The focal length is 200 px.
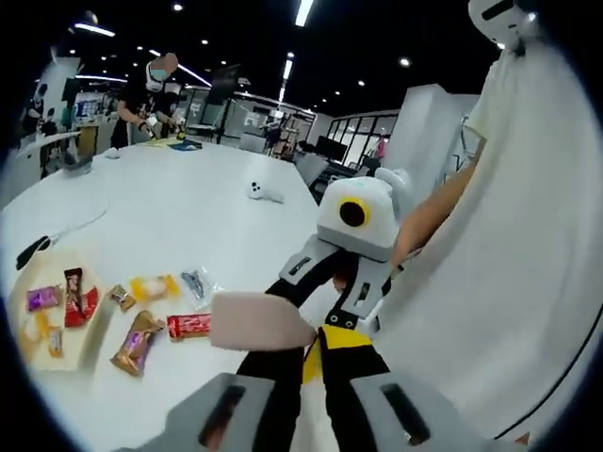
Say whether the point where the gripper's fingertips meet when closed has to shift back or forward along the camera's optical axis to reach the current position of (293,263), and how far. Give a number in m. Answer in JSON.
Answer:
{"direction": "forward", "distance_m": 0.058}

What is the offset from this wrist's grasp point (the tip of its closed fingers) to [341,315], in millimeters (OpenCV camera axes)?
(28, 12, 16)

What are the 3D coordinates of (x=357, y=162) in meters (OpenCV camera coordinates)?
(1.277, -1.816, 4.753)

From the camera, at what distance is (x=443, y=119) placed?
170.9cm

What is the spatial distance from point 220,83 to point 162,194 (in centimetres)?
169.8

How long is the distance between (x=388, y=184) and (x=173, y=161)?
928mm

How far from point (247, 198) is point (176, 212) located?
255 millimetres

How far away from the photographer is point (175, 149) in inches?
36.81

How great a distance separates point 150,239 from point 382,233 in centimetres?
37.2

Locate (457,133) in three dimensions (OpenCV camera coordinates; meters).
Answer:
(1.193, -0.798, 1.095)

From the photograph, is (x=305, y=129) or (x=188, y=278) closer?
(x=188, y=278)

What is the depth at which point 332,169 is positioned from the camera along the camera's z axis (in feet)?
10.22

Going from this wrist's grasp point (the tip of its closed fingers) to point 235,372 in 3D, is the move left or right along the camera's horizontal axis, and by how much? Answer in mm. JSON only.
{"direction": "left", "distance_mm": 75}

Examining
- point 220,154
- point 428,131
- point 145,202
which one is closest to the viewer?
point 145,202

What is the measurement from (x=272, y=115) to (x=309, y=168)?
15.968 feet

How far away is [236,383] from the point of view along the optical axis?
0.164 ft

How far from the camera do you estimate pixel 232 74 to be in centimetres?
125.3

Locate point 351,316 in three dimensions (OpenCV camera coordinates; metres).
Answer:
(0.033, 0.063, 0.138)

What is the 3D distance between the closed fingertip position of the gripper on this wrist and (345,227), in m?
0.08

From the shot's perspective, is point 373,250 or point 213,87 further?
point 213,87

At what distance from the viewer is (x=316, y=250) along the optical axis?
0.19 meters

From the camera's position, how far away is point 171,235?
316 millimetres

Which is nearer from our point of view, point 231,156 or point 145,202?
point 145,202

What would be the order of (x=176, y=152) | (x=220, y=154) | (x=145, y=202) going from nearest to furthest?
(x=145, y=202)
(x=176, y=152)
(x=220, y=154)

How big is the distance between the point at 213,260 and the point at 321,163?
1177mm

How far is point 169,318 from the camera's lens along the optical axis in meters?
0.18

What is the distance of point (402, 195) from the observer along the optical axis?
0.15 m
